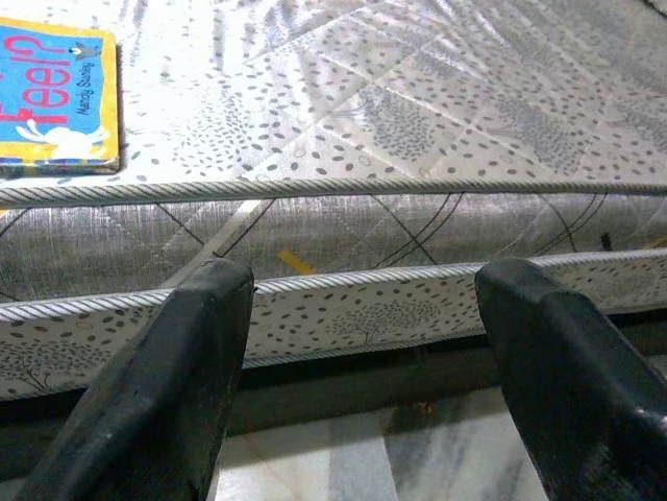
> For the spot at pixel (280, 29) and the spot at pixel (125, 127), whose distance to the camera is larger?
the spot at pixel (280, 29)
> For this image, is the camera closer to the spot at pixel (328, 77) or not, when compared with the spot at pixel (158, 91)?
no
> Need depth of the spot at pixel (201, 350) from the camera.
6.5 centimetres
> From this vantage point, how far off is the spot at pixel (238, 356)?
9.2 centimetres
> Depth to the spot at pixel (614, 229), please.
38.4 centimetres
